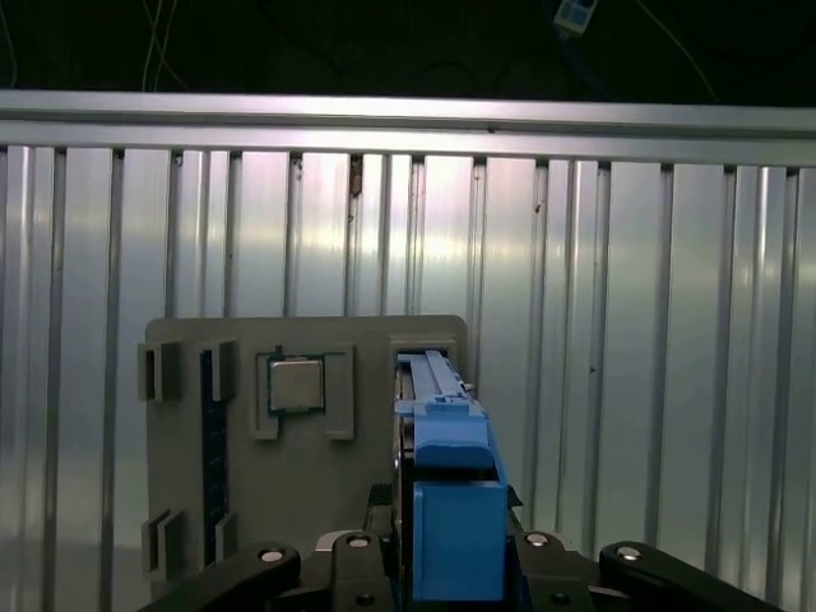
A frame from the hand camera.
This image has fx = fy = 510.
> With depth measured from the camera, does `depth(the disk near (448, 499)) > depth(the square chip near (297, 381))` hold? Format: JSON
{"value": "no"}
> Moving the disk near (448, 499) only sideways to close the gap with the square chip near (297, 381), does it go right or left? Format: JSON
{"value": "left"}
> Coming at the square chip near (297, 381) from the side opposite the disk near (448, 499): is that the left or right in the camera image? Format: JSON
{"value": "left"}
